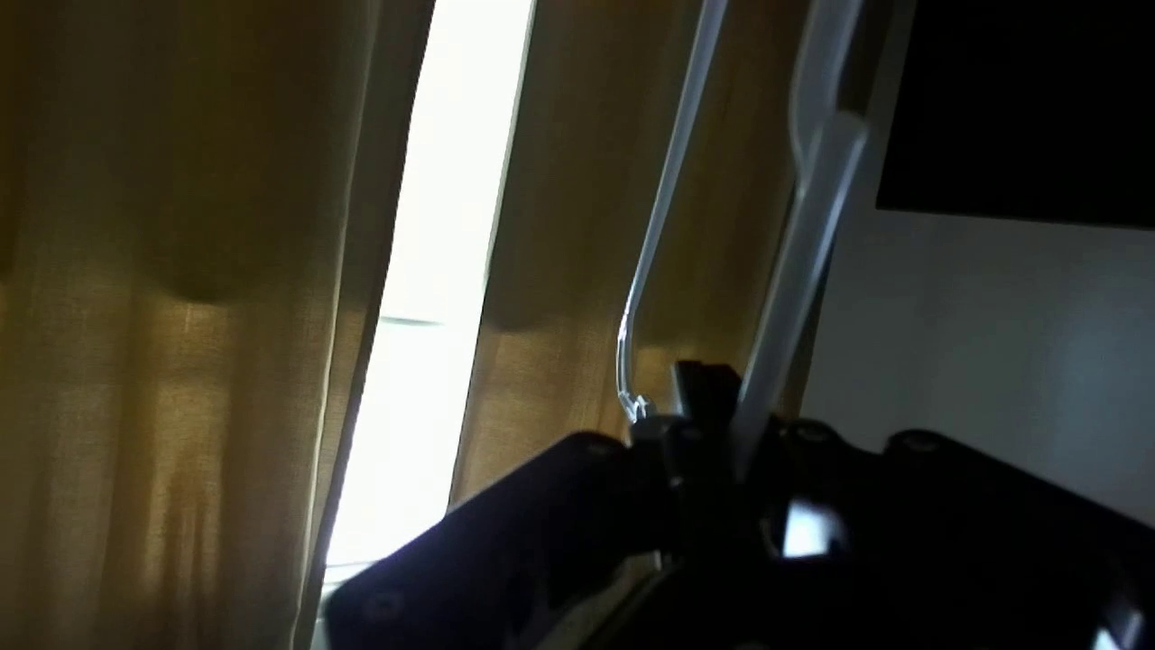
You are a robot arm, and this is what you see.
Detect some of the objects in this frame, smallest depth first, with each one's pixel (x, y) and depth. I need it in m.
1. brown curtain: [198, 199], 0.929 m
2. brown curtain: [603, 79], 1.208 m
3. bright window: [397, 483], 1.209 m
4. black television screen: [1011, 109], 1.420 m

